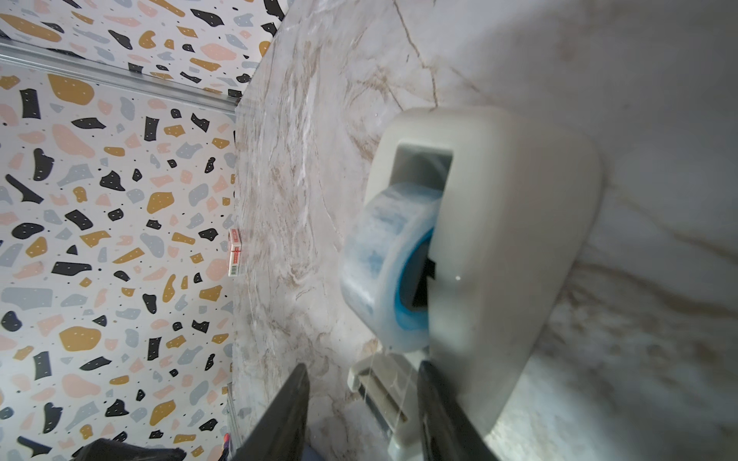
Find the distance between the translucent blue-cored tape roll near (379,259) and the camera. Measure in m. Looks like 0.068 m.
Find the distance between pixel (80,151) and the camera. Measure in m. About 0.554 m.
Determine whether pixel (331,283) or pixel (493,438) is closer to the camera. Going with pixel (493,438).
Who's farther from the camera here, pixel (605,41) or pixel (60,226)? Pixel (60,226) is the farther one.
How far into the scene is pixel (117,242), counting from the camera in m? It's about 0.596 m away.
